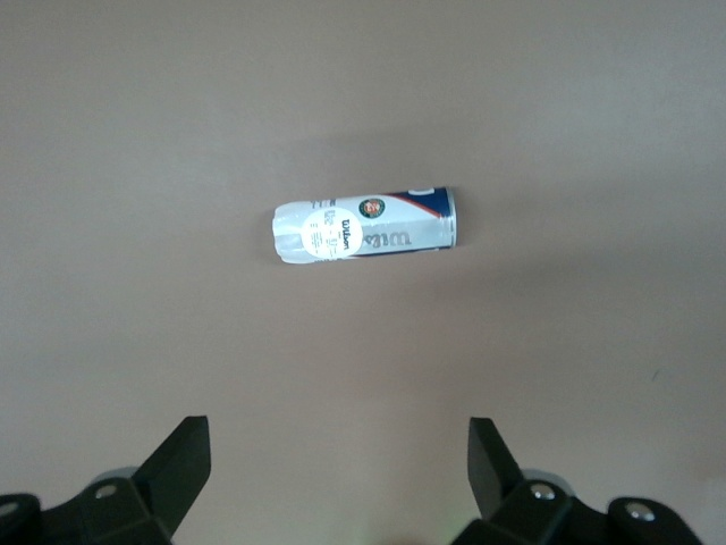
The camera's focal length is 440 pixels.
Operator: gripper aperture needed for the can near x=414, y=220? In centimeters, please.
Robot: approx. 7.1 centimeters
